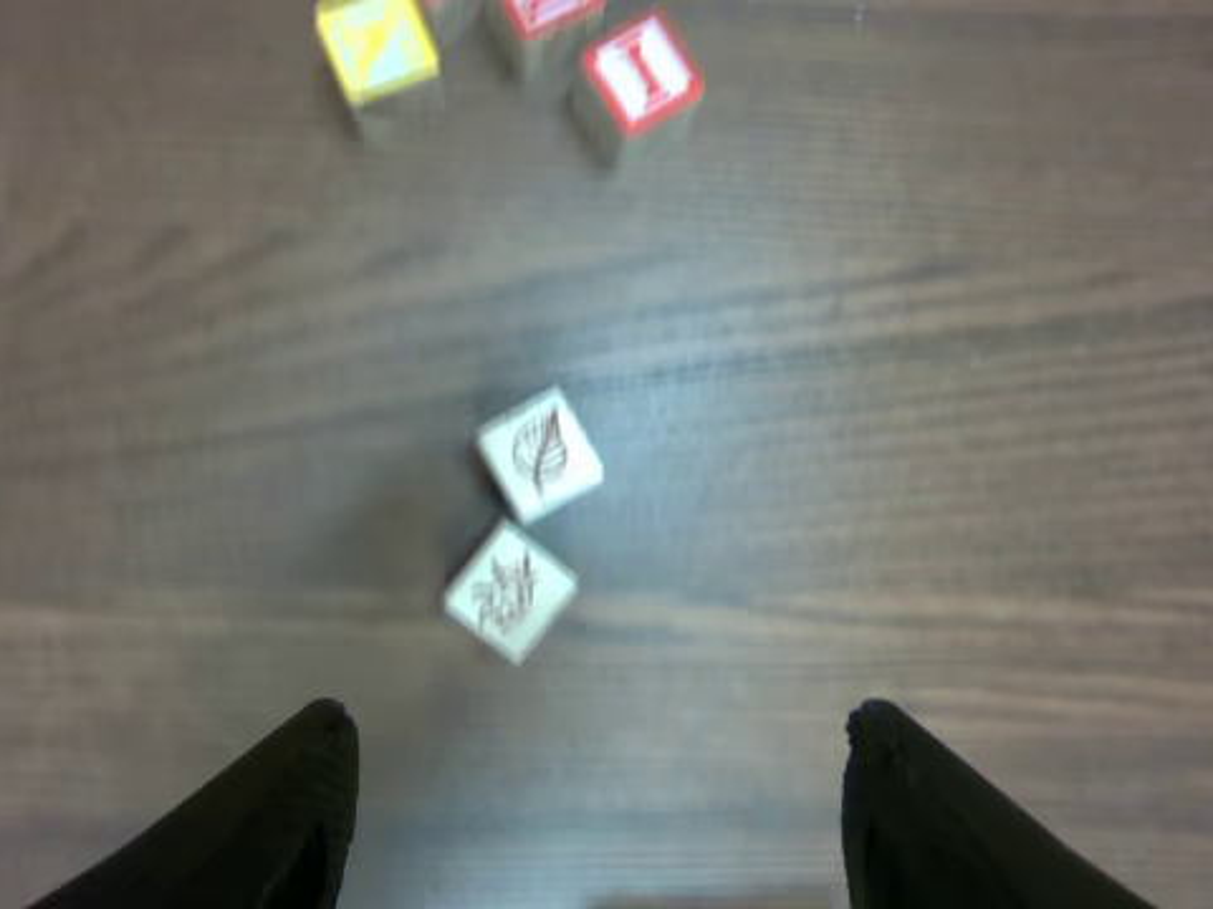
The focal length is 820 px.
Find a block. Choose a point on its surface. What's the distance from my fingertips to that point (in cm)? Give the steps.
Where the fingertips would meet: pixel (581, 746), depth: about 9.5 cm
Block: pixel (511, 594), depth: about 24.7 cm
Forward = object depth - fingertip depth = 24.7 - 9.5 = 15.2 cm
Right of the fingertips: about -2.2 cm
Down from the fingertips: about 0.8 cm
Straight-line distance = sqrt(forward^2 + right^2 + down^2) = sqrt(15.2^2 + (-2.2)^2 + 0.8^2) = 15.4 cm
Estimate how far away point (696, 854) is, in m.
0.281
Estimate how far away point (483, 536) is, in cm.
27.7
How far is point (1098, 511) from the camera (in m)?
0.301
